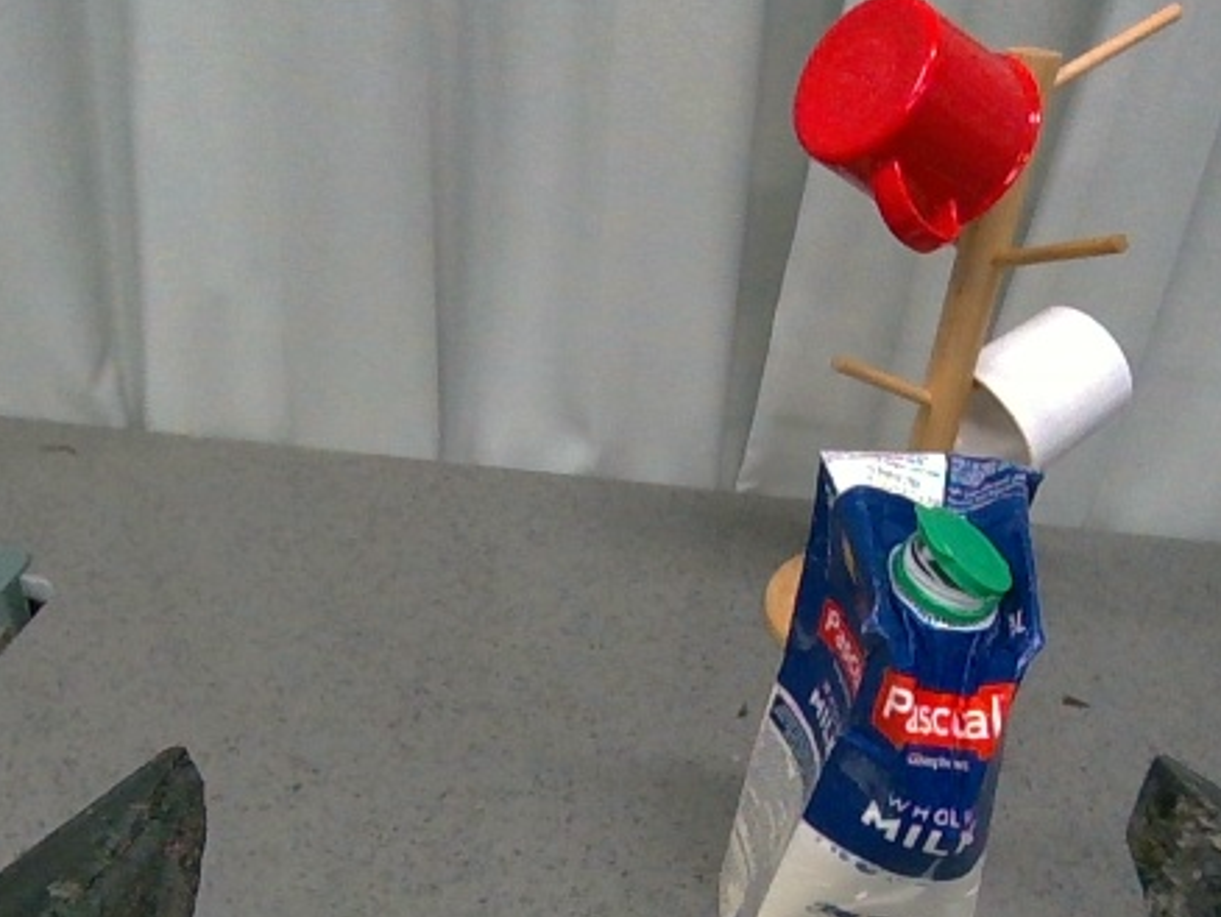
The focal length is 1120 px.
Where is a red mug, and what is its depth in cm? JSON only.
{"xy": [921, 112], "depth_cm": 40.0}
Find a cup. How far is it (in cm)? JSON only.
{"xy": [1049, 377], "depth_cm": 51.5}
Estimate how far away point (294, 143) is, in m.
0.637
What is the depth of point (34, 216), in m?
0.675
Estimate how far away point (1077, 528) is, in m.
0.721
